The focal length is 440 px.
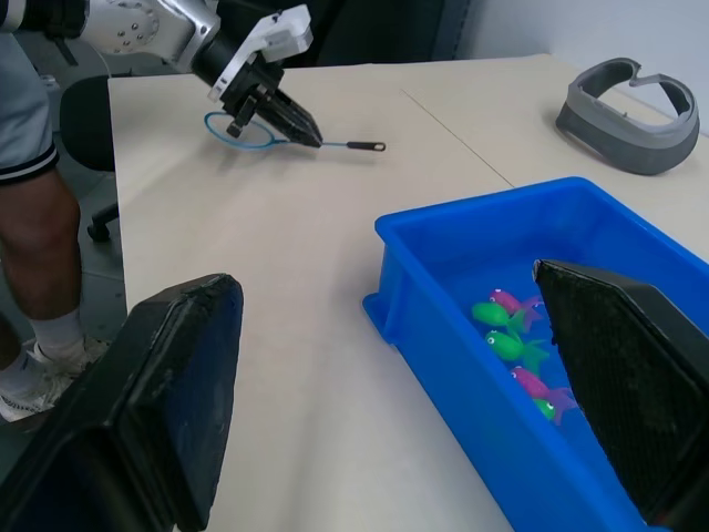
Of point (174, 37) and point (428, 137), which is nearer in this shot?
point (174, 37)

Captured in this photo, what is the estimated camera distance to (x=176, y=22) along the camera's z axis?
0.371m

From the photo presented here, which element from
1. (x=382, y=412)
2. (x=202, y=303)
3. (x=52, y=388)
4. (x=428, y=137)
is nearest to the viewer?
(x=202, y=303)

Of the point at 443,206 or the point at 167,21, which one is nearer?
the point at 443,206

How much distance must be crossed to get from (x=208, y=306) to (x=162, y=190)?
13.89 inches

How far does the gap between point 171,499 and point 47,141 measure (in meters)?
0.818

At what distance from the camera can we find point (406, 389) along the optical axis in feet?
0.888

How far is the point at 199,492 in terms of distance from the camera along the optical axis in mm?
65

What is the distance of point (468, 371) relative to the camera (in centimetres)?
22.6

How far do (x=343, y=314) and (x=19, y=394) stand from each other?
2.889ft

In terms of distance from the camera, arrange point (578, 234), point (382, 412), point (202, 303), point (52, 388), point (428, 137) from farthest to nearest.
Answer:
point (52, 388) > point (428, 137) > point (578, 234) > point (382, 412) > point (202, 303)

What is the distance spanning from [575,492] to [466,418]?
0.237ft

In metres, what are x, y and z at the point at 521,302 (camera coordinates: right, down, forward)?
(0.123, 0.029, 0.319)

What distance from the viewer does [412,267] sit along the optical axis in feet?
0.803

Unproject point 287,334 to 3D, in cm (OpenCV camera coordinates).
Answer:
(-4.5, 4.8, 29.2)

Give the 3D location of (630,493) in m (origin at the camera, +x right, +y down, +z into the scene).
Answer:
(0.044, 0.037, 0.068)

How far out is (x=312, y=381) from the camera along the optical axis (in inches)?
10.57

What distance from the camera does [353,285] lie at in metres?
0.330

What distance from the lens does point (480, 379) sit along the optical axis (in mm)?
217

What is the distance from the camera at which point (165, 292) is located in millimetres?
80

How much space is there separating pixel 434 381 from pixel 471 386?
3.6 cm

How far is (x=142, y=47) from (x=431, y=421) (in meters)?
0.384

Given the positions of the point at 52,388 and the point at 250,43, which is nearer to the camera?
the point at 250,43
